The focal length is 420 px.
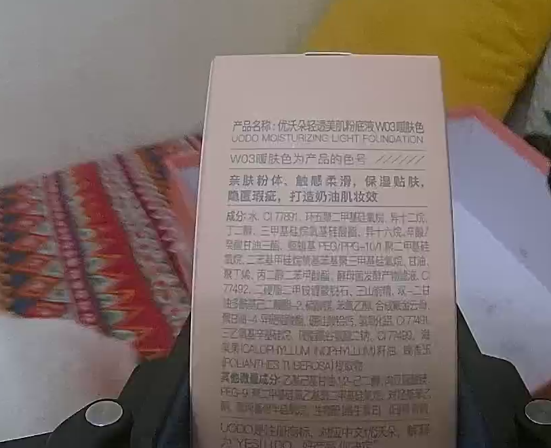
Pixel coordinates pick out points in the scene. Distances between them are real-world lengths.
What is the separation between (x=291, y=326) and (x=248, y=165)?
0.037m

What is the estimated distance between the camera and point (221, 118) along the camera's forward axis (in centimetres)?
9.8

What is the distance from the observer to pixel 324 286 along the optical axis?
87 mm

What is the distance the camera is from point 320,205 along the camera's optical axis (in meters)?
0.091

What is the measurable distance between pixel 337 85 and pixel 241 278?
51mm

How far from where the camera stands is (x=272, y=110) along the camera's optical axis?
9.7 cm

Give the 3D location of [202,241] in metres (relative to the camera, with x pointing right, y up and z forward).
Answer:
(-0.016, -0.004, 0.092)

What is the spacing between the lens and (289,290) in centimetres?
8.8

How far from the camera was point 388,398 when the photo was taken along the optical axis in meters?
0.081

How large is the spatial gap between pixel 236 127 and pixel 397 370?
0.216 feet

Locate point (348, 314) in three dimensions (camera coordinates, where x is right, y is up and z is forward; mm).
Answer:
(15, -19, 86)

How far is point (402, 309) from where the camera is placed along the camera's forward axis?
85mm

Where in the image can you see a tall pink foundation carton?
[322, 299]

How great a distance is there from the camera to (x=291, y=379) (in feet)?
0.276

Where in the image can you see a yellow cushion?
(444, 13)

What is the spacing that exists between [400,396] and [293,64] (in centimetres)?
8.2

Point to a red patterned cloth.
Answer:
(57, 231)
